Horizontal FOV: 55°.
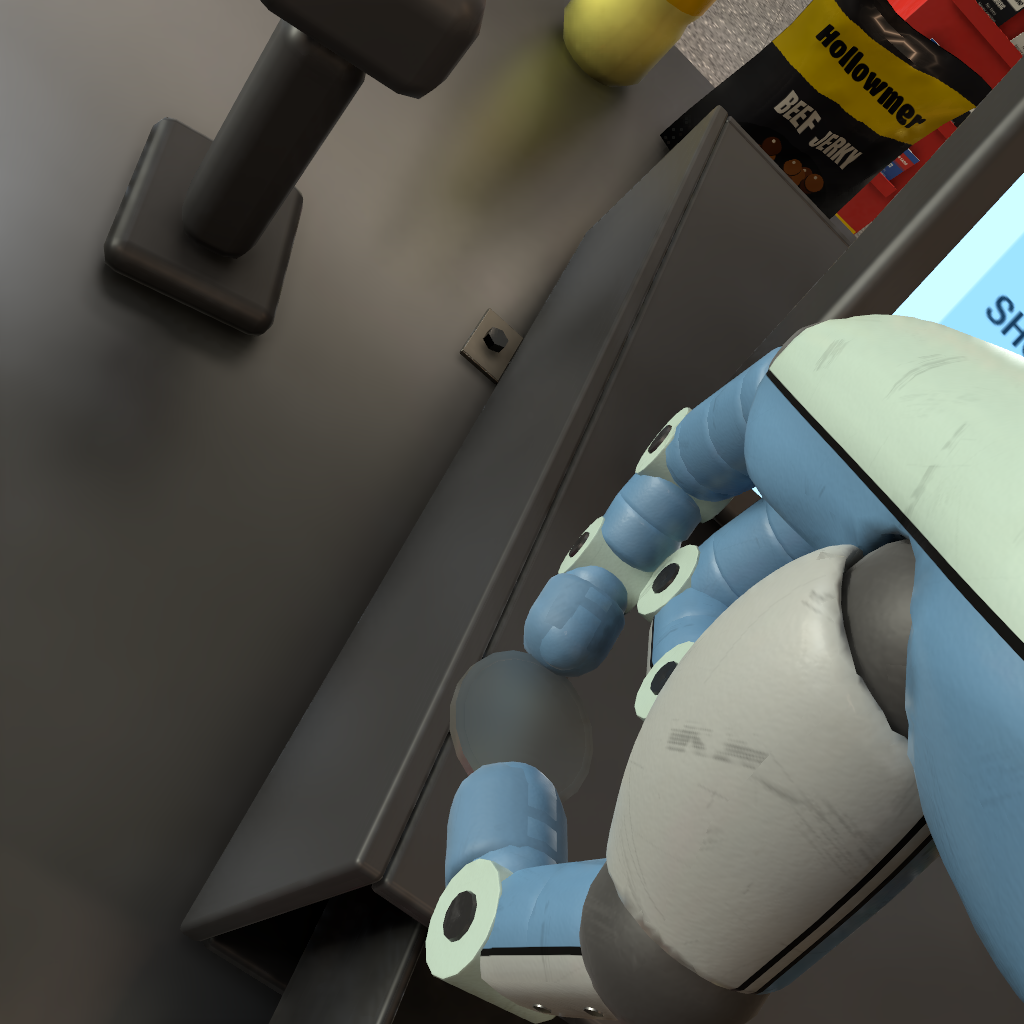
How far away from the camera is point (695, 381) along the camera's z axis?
0.379 meters

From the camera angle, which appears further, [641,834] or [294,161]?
[294,161]

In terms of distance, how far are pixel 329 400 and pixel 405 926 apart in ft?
0.755

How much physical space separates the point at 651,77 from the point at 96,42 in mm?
443

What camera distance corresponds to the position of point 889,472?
82mm

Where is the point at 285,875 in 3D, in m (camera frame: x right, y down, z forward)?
(-0.056, 0.090, 0.242)

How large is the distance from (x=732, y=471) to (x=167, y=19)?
16.90 inches

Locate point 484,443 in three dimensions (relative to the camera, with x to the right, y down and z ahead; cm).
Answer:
(-1.1, -2.8, 40.4)

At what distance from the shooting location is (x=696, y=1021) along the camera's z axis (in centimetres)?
8.7

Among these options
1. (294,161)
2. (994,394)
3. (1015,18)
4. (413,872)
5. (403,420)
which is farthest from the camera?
(1015,18)

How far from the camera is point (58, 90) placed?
0.396 m

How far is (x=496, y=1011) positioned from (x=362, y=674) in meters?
0.114

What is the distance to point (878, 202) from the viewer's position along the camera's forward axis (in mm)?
2893

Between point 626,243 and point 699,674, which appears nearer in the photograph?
point 699,674

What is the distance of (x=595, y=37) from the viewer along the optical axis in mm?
651

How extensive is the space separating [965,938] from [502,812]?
0.276 m

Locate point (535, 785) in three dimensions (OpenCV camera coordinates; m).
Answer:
(0.003, 0.036, 0.129)

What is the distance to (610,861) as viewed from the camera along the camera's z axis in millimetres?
91

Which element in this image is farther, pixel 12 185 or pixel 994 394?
pixel 12 185

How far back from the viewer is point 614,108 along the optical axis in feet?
2.229

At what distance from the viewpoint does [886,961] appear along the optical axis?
0.985 ft

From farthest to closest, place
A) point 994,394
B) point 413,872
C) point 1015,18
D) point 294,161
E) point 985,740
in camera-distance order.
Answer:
point 1015,18 > point 294,161 > point 413,872 > point 994,394 > point 985,740

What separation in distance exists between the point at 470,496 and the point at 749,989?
0.923 ft
